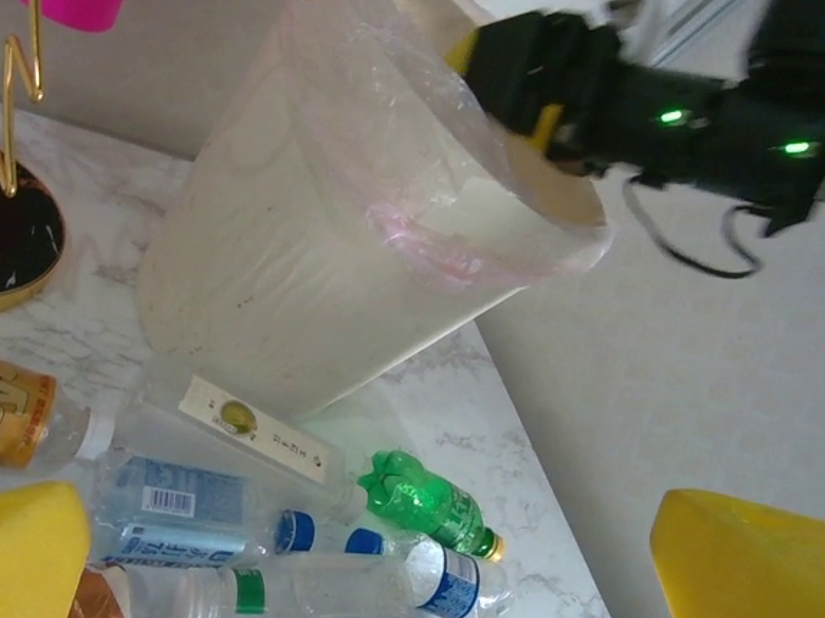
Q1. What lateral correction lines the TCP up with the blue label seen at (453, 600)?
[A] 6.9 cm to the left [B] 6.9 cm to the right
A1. [B] 6.9 cm to the right

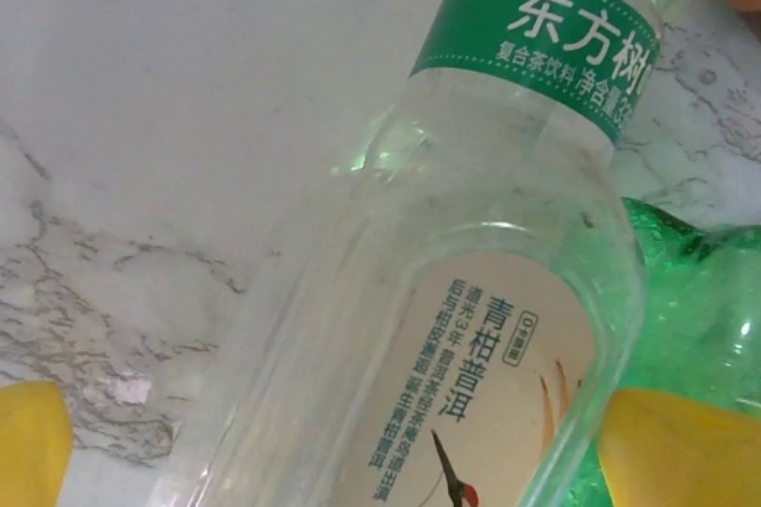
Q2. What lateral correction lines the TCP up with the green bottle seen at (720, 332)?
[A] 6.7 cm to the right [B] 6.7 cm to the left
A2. [A] 6.7 cm to the right

